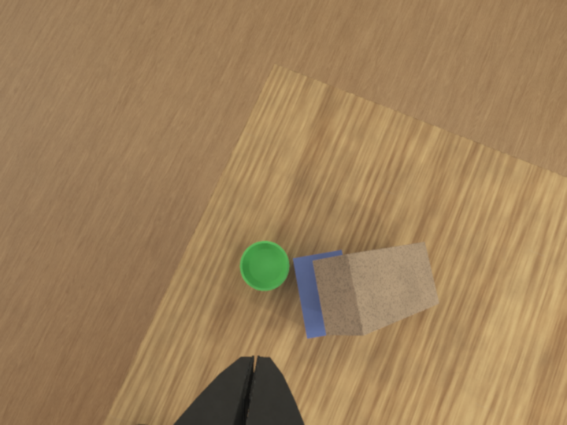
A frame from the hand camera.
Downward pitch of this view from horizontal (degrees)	81
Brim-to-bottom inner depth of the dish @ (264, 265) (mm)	17
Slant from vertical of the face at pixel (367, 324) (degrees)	46
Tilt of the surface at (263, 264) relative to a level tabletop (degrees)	0
